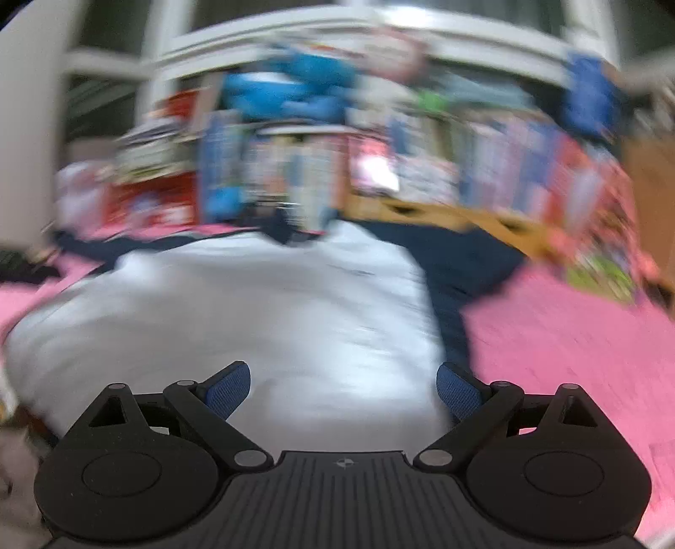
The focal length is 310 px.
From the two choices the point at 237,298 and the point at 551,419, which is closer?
the point at 551,419

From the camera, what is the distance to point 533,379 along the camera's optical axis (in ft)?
0.74

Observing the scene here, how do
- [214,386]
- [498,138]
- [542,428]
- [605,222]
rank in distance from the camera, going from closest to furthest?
[542,428] < [214,386] < [605,222] < [498,138]

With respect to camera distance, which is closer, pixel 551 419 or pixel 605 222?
pixel 551 419

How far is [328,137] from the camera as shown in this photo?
2.097ft

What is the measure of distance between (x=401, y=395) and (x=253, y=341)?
0.392ft

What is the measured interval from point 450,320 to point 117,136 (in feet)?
3.54

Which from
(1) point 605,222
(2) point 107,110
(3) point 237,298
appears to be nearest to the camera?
(3) point 237,298

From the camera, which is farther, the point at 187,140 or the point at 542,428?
the point at 187,140

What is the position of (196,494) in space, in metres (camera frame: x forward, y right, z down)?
(0.043, -0.026, 0.035)

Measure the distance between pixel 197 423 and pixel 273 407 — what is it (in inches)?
4.77

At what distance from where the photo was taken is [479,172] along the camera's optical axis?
588 millimetres

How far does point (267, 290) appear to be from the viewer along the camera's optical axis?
1.041 ft

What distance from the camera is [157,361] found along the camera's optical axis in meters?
0.20

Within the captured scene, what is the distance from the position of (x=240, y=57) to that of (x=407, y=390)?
991 mm

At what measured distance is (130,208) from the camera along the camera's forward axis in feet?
2.36

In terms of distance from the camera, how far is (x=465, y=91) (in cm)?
58.1

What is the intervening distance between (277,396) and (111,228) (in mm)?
822

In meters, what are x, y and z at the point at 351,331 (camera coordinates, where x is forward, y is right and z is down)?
(0.259, 0.005, 0.032)

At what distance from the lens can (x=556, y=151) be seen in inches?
21.15

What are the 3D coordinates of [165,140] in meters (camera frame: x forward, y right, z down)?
(0.604, -0.426, -0.360)

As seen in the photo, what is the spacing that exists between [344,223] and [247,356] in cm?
33.9

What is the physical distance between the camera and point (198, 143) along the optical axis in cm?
64.5
